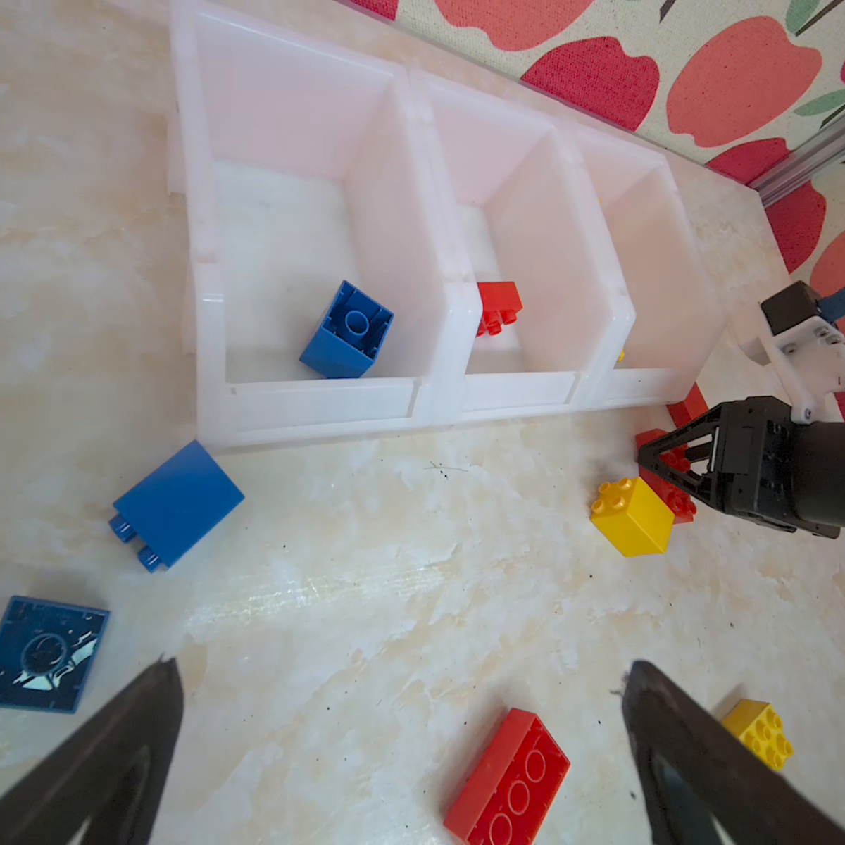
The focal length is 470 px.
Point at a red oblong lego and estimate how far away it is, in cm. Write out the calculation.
Position in the image: (507, 782)
Opposite edges: (476, 764), (549, 807)
Apparent size = sqrt((549 - 476)^2 + (807 - 764)^2) = 85 px
True size ≈ 4.0 cm
Distance from the camera = focal length * true size / apparent size = 470 * 4.0 / 85 = 22.1 cm
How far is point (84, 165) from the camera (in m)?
0.247
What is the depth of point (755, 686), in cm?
36.4
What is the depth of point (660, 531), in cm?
31.8
